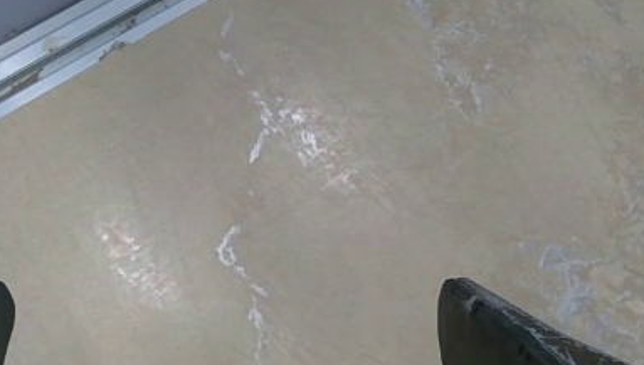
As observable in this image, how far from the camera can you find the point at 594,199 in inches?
14.86

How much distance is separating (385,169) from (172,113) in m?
0.107

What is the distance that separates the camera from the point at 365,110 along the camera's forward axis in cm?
36.1

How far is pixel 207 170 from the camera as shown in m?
0.337

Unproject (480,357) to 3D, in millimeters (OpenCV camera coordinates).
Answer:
(26, 29, 125)

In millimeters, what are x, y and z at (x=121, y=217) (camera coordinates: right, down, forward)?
(-92, 16, 324)

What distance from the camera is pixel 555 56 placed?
0.390 m

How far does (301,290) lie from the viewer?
335mm

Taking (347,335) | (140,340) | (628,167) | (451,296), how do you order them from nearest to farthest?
(451,296) < (140,340) < (347,335) < (628,167)

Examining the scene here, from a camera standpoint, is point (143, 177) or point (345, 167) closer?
point (143, 177)

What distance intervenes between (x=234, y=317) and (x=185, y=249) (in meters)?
0.038

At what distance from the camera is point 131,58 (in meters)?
0.342

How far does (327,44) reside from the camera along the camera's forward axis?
364 millimetres

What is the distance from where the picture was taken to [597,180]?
38.0cm

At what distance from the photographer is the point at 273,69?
35.5cm

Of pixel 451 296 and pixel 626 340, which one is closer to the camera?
pixel 451 296

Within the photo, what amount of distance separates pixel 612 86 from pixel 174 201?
0.779ft

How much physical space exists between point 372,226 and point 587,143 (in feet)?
0.407

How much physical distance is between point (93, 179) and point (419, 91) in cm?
16.6

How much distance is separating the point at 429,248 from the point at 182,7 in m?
0.170

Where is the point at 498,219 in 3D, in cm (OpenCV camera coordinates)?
(8.6, 1.8, 36.4)

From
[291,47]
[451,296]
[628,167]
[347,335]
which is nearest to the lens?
[451,296]

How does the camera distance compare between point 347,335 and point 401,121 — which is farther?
point 401,121
